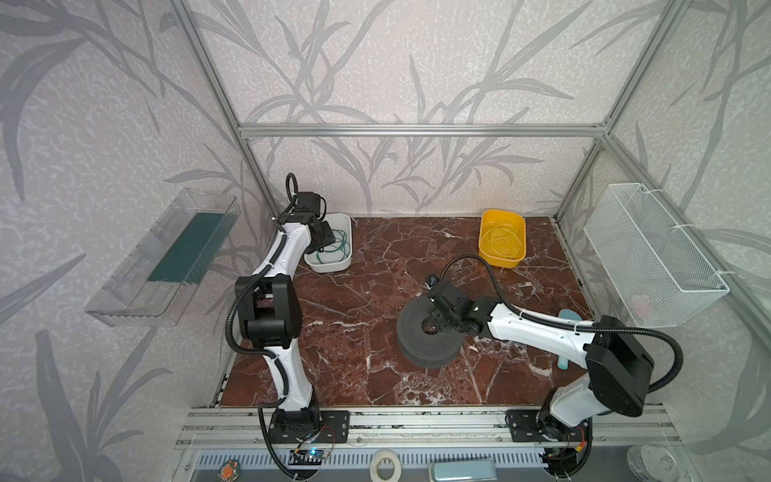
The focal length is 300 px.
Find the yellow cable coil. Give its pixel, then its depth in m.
(504, 238), 1.135 m
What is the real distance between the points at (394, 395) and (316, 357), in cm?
25.4
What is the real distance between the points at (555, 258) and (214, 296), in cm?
115.8
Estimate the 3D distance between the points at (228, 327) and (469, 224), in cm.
95.3
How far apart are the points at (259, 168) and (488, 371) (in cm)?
102.1
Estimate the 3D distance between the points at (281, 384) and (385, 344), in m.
0.354
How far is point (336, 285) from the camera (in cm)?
102.8
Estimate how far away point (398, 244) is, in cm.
114.8
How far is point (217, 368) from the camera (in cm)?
89.1
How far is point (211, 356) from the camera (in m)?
0.863
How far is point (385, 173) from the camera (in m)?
1.127
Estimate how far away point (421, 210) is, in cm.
126.6
